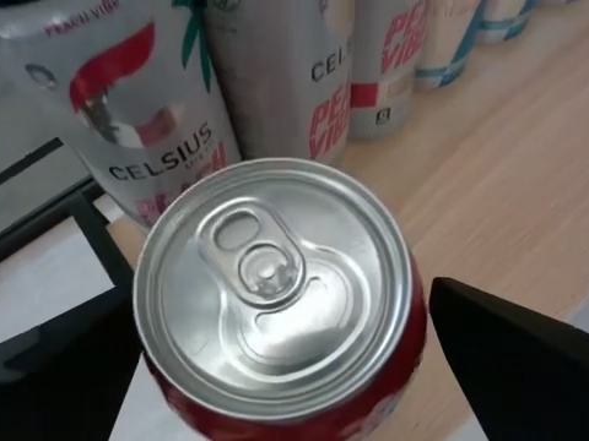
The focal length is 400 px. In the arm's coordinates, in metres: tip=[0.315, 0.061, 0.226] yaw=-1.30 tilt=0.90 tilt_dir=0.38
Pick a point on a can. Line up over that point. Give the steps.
Can: pixel (280, 311)
Spot straight below the gripper: (286, 293)
Error right in the image ≈ 0.000 m
Error up in the image ≈ -0.016 m
Image right, in the arm's axes = (cos(yaw), sin(yaw)) = (cos(-1.30), sin(-1.30)) = (0.267, -0.964)
Image up, in the arm's axes = (-sin(yaw), cos(yaw)) = (0.964, 0.267)
Move = error right × image right + error up × image up = 0.000 × (0.267, -0.964) + (-0.016) × (0.964, 0.267) = (-0.015, -0.004) m
New position = tip + move = (0.315, 0.061) + (-0.015, -0.004) = (0.300, 0.057) m
Length of the move = √((-0.015)² + (-0.004)²) = 0.016 m
Already lined up (within 0.02 m)? 0.016 < 0.02, so yes
